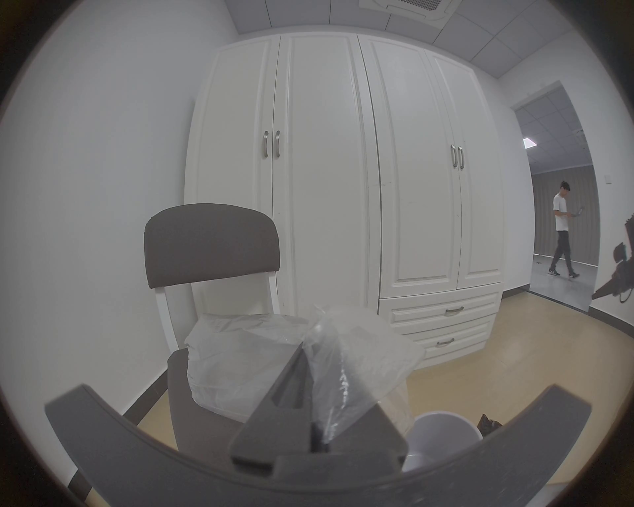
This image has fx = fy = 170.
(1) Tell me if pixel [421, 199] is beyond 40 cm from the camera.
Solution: Yes
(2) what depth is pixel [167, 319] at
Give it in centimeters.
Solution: ~33 cm
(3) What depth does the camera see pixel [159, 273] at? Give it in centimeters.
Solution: ~31 cm
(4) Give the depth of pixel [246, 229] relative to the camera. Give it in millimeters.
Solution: ~474 mm
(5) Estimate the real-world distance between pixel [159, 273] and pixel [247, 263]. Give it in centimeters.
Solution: ~23 cm
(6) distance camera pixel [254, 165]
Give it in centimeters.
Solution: ~58 cm
